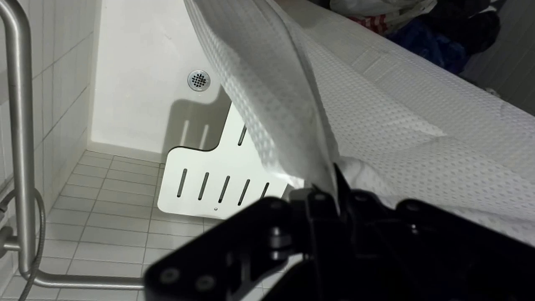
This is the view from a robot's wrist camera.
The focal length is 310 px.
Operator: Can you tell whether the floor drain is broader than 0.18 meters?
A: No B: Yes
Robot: A
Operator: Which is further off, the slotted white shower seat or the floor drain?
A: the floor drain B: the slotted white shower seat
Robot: A
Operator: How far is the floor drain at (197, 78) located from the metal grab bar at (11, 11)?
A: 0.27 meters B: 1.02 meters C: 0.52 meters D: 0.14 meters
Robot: B
